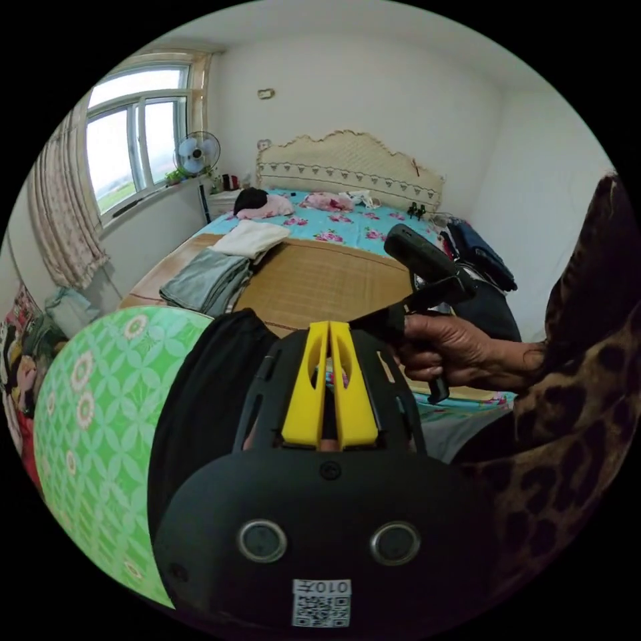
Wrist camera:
depth check: pixel (221, 450) beyond pixel (168, 348)? Return a boolean.
Answer: false
Going by depth from the camera, is pixel (188, 228) the nearer one relative to pixel (248, 357)? Return a boolean.
Answer: false
Is distance camera to pixel (346, 276) smaller than 0.7 metres? Return a boolean.
Answer: false
How far into the scene is pixel (453, 202), counting from the camera? In m, please. Roughly is fine.
Answer: 2.09 metres
What's the camera's distance to pixel (201, 268)? In m, please. Roughly is fine.
Answer: 0.83 metres
How far is it from pixel (346, 276) over to pixel (453, 202)? In m, please. Roughly is fine.
Answer: 2.63 metres
